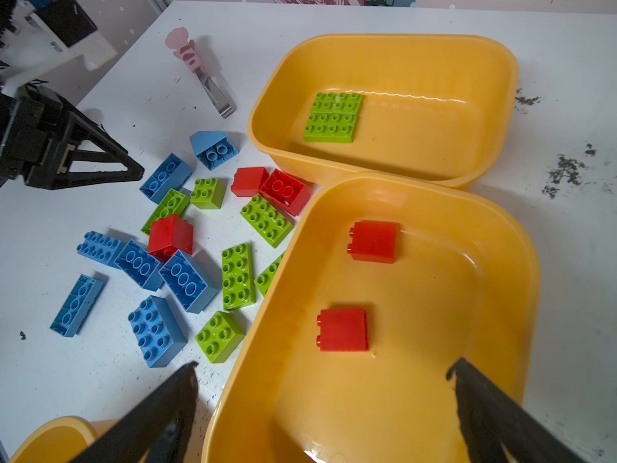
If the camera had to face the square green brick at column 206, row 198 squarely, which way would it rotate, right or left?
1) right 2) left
2) left
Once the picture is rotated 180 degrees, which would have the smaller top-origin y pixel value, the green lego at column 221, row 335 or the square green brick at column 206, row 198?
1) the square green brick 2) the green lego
2) the green lego
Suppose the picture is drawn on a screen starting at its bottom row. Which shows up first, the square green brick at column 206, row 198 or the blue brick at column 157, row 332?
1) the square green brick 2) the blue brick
2) the blue brick
